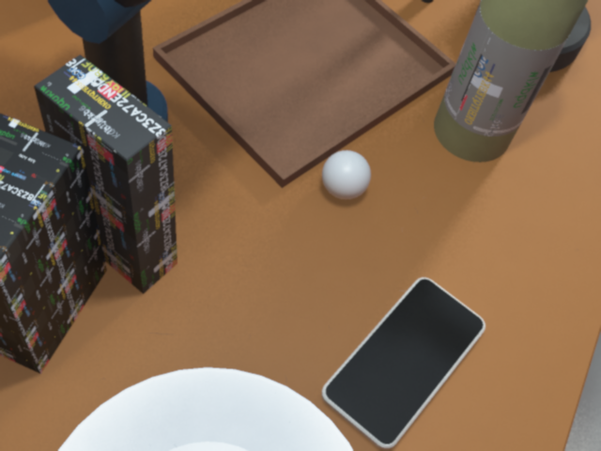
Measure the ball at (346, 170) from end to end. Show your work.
Real size ≈ 4.1 cm
Edge pixels: (346, 150), (346, 198)
Apparent size = 198 − 150 = 48 px
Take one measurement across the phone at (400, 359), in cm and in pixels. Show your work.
Real size ≈ 6.8 cm
Edge pixels: (369, 334), (438, 389)
Apparent size = √((438 − 369)² + (389 − 334)²) = 88 px
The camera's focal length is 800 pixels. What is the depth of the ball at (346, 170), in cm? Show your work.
Depth = focal length × real size ÷ apparent size = 800 × 4.1 ÷ 48 = 68.3 cm
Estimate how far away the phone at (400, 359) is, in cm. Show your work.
Depth = focal length × real size ÷ apparent size = 800 × 6.8 ÷ 88 = 61.8 cm
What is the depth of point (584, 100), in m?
0.81
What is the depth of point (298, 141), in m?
0.74
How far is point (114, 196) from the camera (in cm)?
54.8
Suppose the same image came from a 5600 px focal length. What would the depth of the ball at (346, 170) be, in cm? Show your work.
Depth = focal length × real size ÷ apparent size = 5600 × 4.1 ÷ 48 = 478.3 cm
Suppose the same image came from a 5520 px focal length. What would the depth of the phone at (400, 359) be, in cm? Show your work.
Depth = focal length × real size ÷ apparent size = 5520 × 6.8 ÷ 88 = 426.5 cm
